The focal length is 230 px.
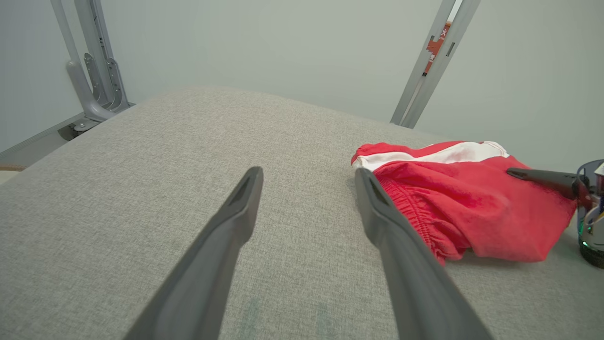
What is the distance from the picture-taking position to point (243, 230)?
8.2 centimetres

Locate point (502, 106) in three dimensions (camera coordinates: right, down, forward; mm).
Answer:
(582, -163, 649)

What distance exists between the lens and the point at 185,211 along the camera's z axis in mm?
209

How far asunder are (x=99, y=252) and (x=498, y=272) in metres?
0.34

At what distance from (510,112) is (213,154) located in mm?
824

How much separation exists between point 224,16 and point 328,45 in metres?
0.31

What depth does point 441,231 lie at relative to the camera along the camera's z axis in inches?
7.03

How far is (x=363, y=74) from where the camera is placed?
2.241 ft

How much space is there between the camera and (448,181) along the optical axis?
19.7 centimetres

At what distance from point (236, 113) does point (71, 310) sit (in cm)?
28.3

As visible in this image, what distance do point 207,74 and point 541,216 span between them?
86.0 centimetres

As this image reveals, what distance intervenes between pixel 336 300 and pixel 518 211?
0.21 meters

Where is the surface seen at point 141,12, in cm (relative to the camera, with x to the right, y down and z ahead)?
(-49.4, -46.4, 68.7)

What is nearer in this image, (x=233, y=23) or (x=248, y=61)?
(x=233, y=23)

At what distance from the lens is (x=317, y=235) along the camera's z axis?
20.8 cm

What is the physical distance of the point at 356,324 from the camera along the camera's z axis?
16.2 cm

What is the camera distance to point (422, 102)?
692 millimetres

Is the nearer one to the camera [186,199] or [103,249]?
[103,249]

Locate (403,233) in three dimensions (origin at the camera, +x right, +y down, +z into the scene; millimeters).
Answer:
(33, 23, 73)

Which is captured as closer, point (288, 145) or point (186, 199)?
point (186, 199)

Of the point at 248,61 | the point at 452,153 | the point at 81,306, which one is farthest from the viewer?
the point at 248,61

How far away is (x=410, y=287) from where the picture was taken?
0.197ft

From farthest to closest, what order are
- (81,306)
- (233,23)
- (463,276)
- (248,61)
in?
(248,61) → (233,23) → (463,276) → (81,306)
